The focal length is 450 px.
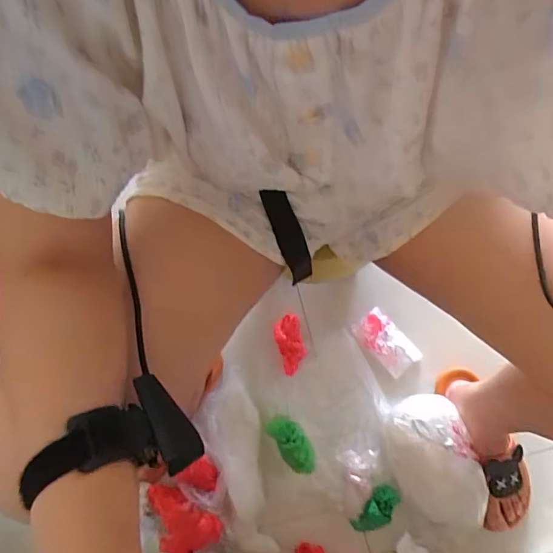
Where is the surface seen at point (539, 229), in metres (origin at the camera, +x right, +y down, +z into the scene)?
(0.238, -0.043, 0.410)

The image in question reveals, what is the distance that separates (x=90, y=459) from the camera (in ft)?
0.888

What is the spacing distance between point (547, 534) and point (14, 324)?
92.2cm

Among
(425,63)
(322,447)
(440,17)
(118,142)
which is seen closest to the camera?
(440,17)

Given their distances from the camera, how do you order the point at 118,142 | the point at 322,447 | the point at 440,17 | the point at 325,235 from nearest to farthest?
the point at 440,17, the point at 118,142, the point at 325,235, the point at 322,447

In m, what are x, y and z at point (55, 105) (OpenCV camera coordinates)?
(-0.132, -0.102, 0.270)

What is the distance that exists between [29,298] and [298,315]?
59.8 centimetres

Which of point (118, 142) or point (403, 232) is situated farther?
point (403, 232)

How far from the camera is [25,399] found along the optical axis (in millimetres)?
302

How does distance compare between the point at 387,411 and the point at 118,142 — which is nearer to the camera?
the point at 118,142

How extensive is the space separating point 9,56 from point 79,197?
8.9cm

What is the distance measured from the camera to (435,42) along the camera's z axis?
0.777 ft

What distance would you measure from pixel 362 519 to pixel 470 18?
751 mm

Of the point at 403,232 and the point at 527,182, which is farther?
the point at 403,232

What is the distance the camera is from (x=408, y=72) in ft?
0.829

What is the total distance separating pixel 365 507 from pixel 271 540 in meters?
0.165

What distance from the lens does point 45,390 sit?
30.2cm

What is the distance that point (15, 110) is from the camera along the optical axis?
262 millimetres

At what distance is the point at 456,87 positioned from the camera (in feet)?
0.852

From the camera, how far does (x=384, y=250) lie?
530 millimetres

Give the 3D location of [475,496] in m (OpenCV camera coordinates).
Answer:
(0.300, 0.332, 0.682)

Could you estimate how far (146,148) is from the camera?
0.352 m

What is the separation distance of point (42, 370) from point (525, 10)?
34.3 centimetres
